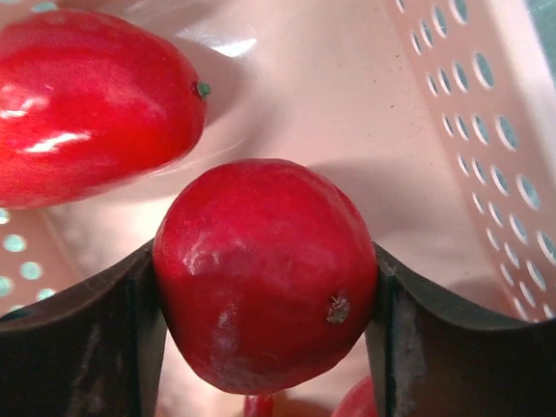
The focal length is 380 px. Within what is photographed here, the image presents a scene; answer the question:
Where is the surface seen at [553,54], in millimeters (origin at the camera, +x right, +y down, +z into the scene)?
(101, -57, 135)

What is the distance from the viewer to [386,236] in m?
0.164

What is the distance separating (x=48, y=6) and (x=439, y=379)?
0.175 m

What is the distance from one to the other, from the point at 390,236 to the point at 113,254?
5.40 inches

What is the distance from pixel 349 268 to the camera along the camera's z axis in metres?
0.099

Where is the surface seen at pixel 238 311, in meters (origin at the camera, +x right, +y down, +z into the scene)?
(-0.010, 0.025, 0.095)

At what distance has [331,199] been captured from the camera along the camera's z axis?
0.345 feet

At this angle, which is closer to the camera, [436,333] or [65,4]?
[436,333]

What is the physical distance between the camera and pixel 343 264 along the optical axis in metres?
0.098

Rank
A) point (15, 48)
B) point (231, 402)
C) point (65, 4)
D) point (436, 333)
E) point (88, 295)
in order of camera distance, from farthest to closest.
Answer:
1. point (231, 402)
2. point (65, 4)
3. point (15, 48)
4. point (88, 295)
5. point (436, 333)

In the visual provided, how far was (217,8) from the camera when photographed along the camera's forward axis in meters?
0.153

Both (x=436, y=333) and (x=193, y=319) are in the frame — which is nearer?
(x=436, y=333)

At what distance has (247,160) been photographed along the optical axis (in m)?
0.115

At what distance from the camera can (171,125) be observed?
5.01 inches

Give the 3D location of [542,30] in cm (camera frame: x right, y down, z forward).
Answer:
(9.7, -6.5, 13.4)

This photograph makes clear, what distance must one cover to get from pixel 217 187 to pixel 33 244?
5.24 inches

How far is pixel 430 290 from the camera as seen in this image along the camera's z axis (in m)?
0.090

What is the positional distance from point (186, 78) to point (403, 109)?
8.4cm

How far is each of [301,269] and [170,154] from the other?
6.8cm

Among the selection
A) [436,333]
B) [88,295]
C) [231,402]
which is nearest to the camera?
[436,333]

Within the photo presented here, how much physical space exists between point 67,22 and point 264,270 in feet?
0.328

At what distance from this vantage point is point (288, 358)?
0.325 ft

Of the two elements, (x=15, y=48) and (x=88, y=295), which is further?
(x=15, y=48)
